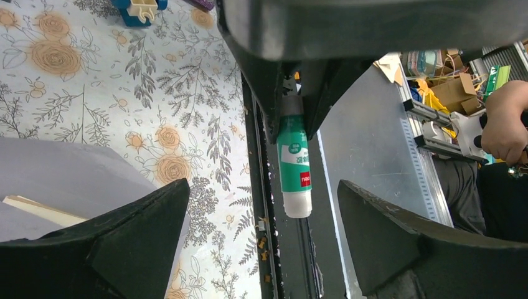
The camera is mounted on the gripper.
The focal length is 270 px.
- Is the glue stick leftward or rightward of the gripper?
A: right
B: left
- A
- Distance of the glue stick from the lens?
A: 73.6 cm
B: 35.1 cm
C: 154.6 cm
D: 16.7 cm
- D
